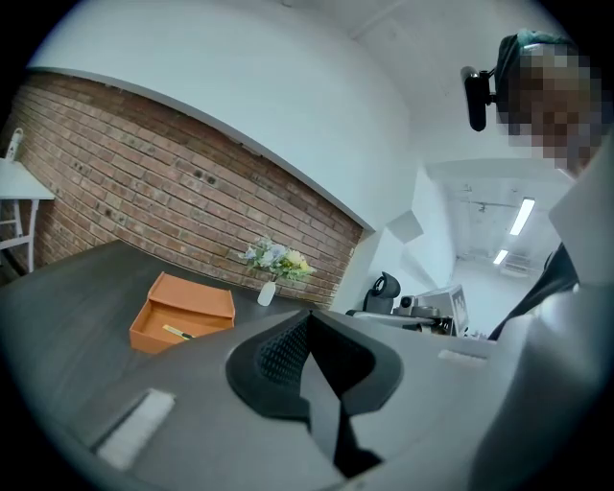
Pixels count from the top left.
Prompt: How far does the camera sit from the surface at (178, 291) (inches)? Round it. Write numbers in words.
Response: Thirteen inches

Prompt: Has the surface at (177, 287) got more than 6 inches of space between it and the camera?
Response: Yes

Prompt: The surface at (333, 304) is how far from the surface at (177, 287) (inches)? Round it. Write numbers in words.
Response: Forty-one inches

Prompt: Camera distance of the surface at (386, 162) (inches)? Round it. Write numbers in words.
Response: Thirty-eight inches

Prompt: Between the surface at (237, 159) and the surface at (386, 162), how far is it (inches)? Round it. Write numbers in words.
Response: Forty-one inches

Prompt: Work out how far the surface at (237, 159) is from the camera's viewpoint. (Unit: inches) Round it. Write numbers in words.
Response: Twenty-five inches

